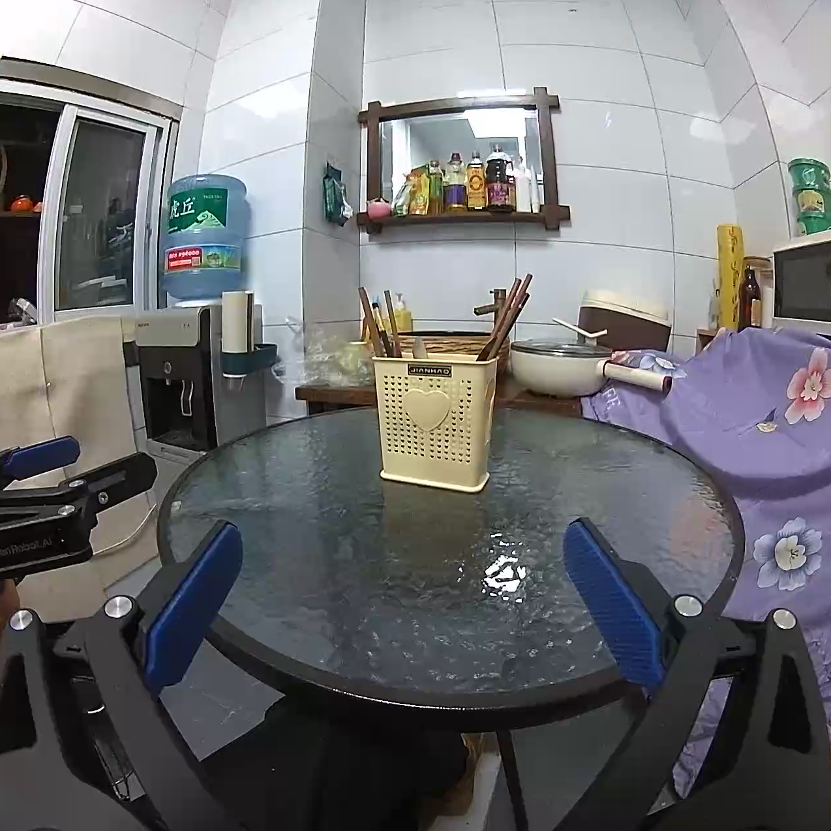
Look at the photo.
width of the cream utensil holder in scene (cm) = 14
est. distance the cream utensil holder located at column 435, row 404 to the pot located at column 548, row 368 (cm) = 58
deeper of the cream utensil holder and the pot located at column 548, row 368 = pot
